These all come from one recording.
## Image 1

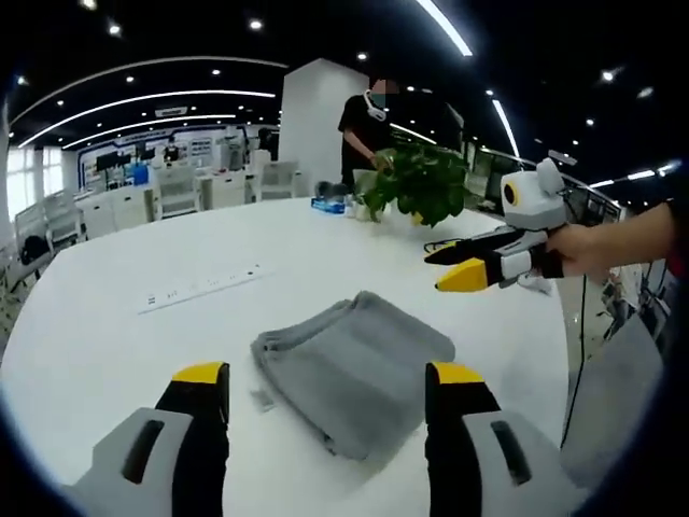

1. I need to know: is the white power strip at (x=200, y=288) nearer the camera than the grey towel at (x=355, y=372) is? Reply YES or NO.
NO
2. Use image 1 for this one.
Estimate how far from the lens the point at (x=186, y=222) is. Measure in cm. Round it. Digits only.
69
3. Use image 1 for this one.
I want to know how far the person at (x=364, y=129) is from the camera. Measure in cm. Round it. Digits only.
144
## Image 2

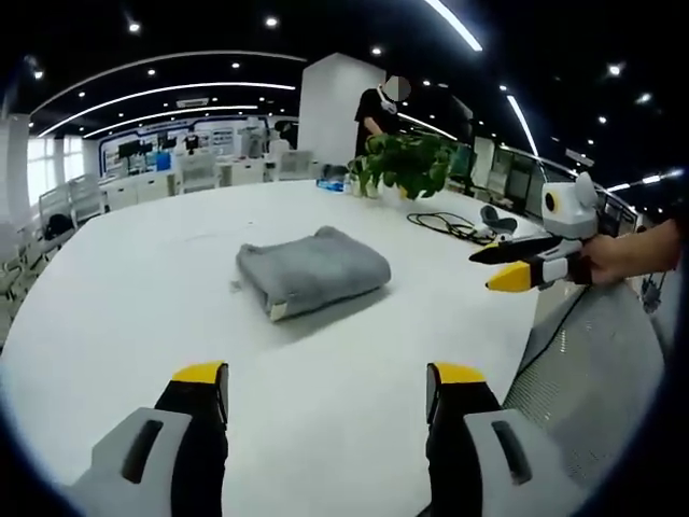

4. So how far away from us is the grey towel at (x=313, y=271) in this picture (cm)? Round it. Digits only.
28
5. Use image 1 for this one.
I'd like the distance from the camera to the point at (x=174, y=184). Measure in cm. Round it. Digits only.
192
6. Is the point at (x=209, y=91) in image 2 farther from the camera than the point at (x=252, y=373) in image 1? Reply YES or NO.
YES
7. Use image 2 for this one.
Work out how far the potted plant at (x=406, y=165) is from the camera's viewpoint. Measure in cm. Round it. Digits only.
69
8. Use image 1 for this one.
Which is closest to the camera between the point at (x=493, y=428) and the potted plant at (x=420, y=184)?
point at (x=493, y=428)
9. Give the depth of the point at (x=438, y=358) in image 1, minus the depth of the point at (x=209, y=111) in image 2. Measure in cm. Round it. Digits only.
-414
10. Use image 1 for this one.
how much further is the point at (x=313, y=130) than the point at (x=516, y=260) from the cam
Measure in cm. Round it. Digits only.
274
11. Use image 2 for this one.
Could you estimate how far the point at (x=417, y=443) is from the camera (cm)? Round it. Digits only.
14
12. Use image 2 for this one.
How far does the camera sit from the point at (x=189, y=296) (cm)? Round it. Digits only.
27
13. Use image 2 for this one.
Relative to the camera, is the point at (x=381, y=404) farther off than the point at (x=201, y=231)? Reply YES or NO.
NO
